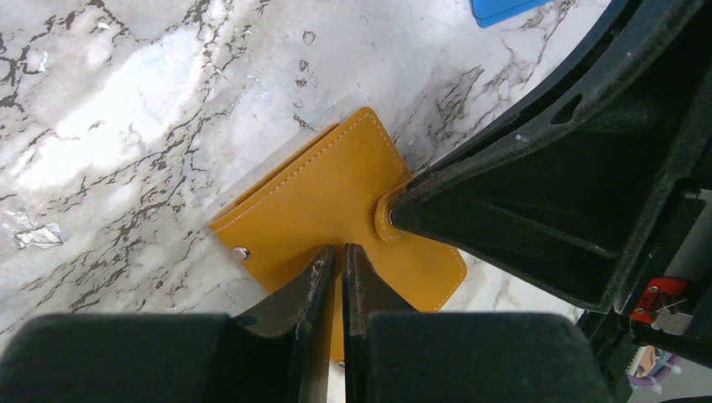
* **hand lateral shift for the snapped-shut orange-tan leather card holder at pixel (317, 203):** 9 mm left
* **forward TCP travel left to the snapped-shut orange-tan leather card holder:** 14 mm
